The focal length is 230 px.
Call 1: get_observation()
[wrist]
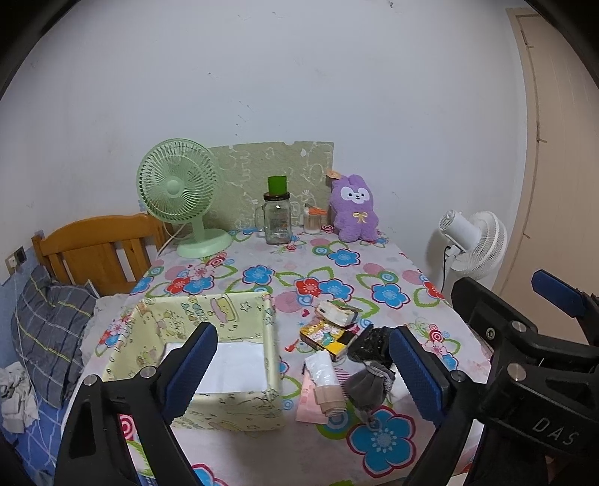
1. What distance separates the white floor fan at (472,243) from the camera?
Somewhere near 26.4 inches.
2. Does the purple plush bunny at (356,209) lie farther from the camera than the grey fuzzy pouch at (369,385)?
Yes.
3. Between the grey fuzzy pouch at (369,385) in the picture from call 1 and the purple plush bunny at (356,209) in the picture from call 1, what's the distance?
Estimated: 20.2 inches.
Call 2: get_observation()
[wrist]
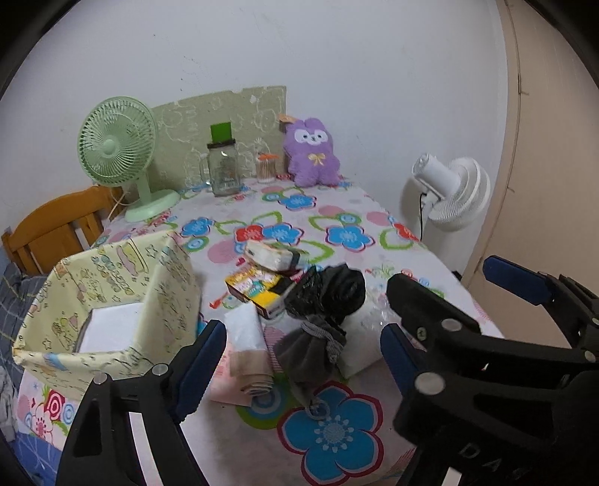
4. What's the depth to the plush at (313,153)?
About 21.5 inches.
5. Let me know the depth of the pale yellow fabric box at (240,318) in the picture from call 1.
Somewhere near 12.1 inches.
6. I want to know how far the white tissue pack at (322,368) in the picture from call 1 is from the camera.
I'd estimate 10.7 inches.
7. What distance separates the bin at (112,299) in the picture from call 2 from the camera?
Looks like 9.1 inches.
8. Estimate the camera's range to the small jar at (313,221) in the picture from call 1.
That's 27.4 inches.
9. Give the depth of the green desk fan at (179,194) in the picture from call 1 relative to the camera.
Maybe 18.2 inches.
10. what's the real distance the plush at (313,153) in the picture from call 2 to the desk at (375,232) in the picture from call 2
They're about 11.5 inches apart.
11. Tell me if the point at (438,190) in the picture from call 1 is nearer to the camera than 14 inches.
No.
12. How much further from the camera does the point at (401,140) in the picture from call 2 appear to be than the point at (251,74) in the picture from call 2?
Close to 8.1 inches.
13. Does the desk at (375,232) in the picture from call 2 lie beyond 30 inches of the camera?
No.
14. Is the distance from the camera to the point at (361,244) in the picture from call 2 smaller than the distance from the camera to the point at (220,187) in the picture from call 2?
Yes.
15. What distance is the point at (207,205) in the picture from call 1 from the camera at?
I'd estimate 20.6 inches.
